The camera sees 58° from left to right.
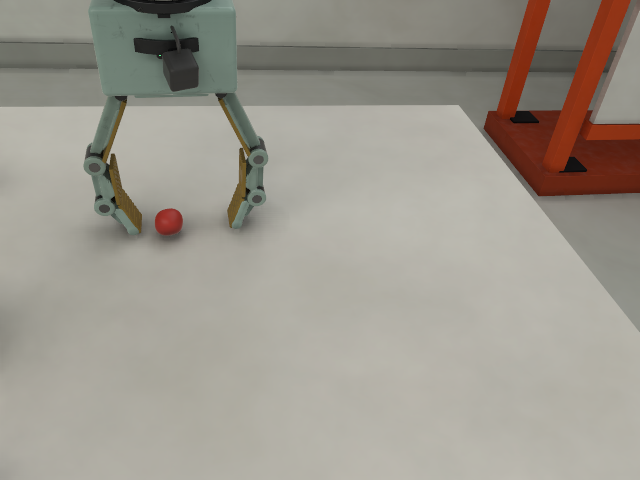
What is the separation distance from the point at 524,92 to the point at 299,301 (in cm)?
280.1

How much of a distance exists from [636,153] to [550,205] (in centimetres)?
52.2

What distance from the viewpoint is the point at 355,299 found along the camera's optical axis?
584 millimetres

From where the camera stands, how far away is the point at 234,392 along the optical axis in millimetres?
485

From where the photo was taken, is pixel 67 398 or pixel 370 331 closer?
pixel 67 398

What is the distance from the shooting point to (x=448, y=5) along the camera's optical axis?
9.707 ft

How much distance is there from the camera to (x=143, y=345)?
51.6 cm

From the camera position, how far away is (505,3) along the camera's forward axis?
9.855ft

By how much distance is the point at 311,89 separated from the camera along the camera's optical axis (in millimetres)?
2842

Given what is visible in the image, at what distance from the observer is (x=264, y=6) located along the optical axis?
2.806m

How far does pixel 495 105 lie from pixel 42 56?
7.199 feet

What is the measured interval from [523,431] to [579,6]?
10.486 ft

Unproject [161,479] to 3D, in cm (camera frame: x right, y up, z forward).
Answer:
(-11.5, -17.3, 42.1)

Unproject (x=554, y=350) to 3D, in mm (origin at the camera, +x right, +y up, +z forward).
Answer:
(222, -105, 550)

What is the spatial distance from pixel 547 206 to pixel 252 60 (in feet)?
5.311

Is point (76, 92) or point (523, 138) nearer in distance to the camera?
point (523, 138)

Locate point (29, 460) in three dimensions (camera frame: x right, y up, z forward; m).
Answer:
(-0.212, -0.161, 0.424)

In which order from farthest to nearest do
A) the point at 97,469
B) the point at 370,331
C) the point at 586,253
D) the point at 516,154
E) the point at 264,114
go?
the point at 516,154
the point at 586,253
the point at 264,114
the point at 370,331
the point at 97,469

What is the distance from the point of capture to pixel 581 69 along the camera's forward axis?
1983mm

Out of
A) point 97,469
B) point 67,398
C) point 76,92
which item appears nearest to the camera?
point 97,469

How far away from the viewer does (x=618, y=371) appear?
1.759 ft

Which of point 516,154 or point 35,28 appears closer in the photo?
point 516,154

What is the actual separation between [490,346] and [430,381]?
0.256 ft
